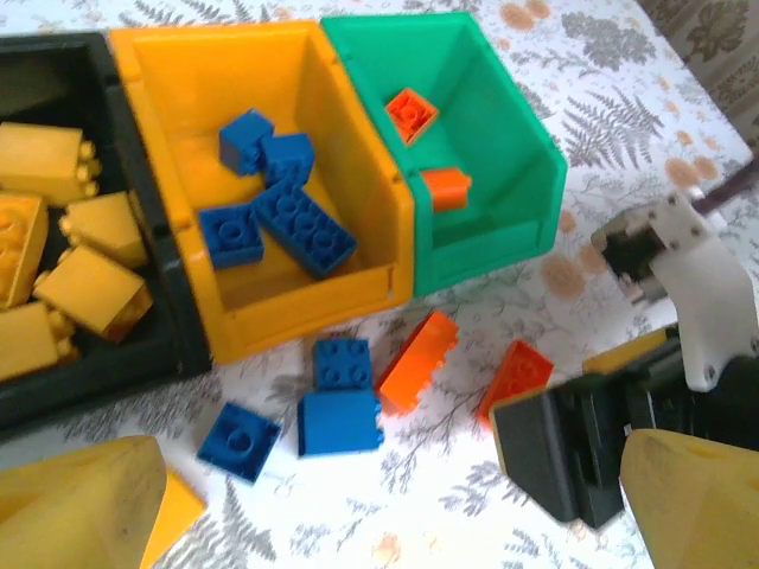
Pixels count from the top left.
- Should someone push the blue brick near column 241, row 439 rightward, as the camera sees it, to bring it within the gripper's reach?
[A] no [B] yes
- B
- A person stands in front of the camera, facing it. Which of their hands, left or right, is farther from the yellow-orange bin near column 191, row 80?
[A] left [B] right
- A
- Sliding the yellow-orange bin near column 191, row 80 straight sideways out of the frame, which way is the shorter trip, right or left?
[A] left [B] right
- A
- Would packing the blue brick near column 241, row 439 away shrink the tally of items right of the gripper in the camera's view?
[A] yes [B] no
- B
